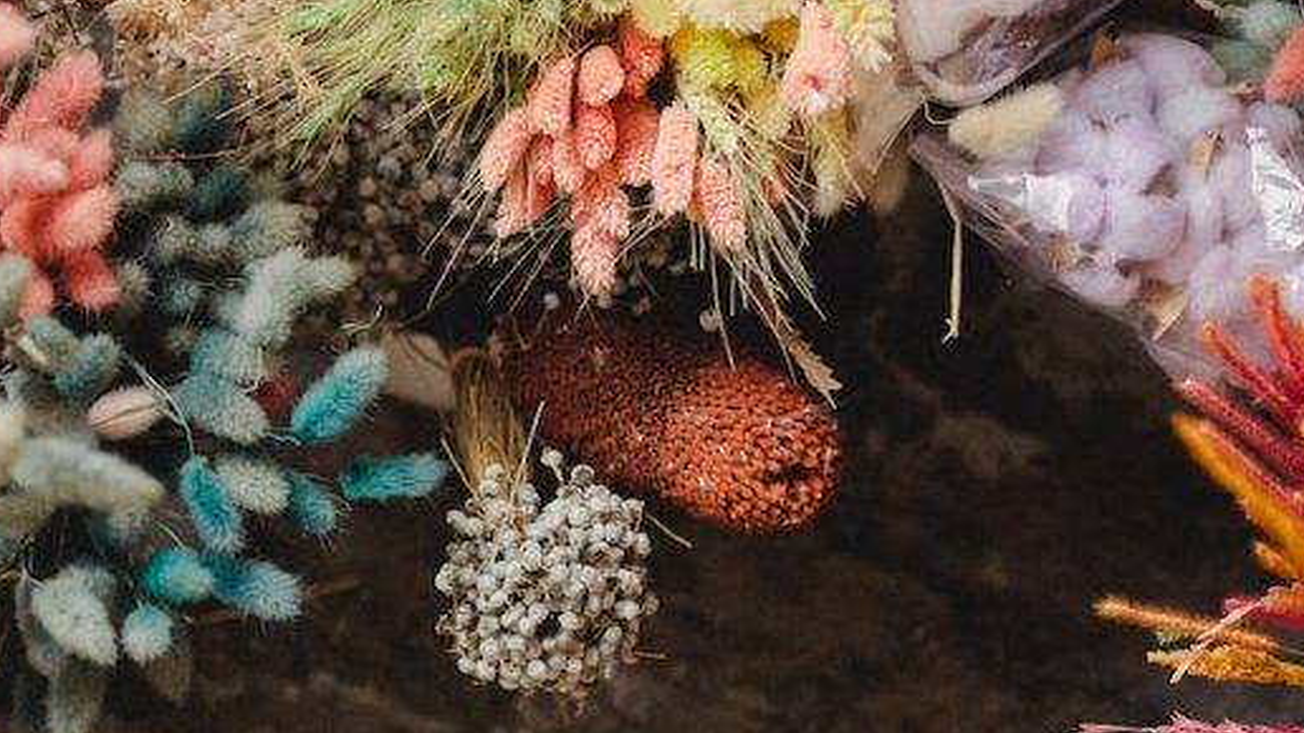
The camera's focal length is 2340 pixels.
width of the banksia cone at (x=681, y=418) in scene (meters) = 0.061
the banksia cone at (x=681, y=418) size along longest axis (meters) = 0.121
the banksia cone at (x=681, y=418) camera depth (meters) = 0.815
